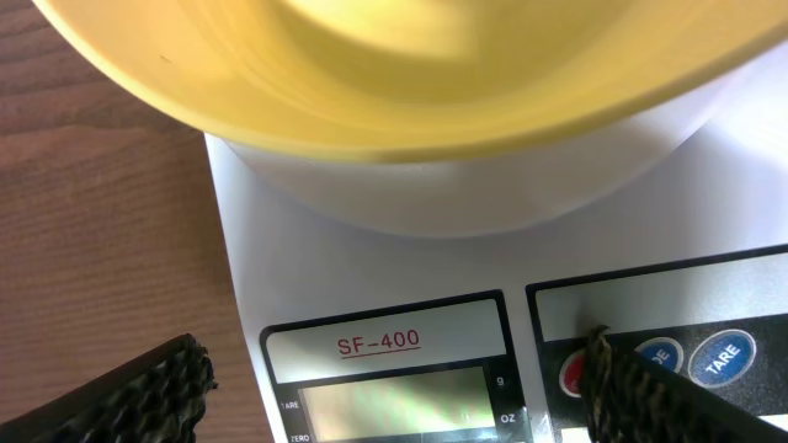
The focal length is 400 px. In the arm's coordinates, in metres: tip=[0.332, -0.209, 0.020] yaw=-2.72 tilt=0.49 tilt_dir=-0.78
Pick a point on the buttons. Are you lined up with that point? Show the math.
Buttons: pixel (720, 357)
Going straight down, the gripper lands at: (401, 350)
Offset right in the picture ≈ 0.075 m
Offset up in the picture ≈ 0.004 m
Picture right, in the arm's axes = (cos(yaw), sin(yaw)) = (cos(-2.72), sin(-2.72)) = (-0.912, -0.409)
Picture up, in the arm's axes = (-sin(yaw), cos(yaw)) = (0.409, -0.912)
Move = offset right · picture right + offset up · picture up = 0.075 · (-0.912, -0.409) + 0.004 · (0.409, -0.912) = (-0.067, -0.034) m
New position = tip + move = (0.332, -0.209) + (-0.067, -0.034) = (0.265, -0.243) m
Distance to move = √((-0.067)² + (-0.034)²) = 0.075 m
Lined up (within 0.02 m)? 0.075 ≥ 0.02, so no
